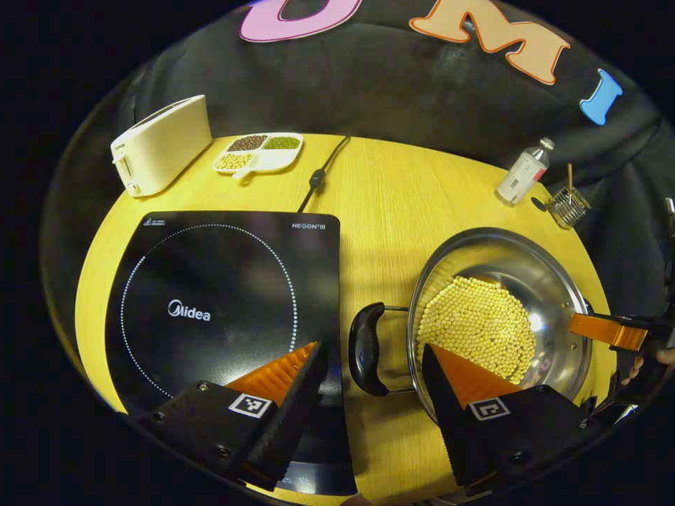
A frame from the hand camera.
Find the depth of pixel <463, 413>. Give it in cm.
5.6 cm
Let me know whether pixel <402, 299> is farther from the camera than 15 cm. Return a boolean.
true
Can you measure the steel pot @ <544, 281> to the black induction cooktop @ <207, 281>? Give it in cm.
37.5 cm
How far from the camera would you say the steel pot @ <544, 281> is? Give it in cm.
18.9 cm
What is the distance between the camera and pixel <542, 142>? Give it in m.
0.220 m
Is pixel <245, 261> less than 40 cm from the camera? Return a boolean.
true
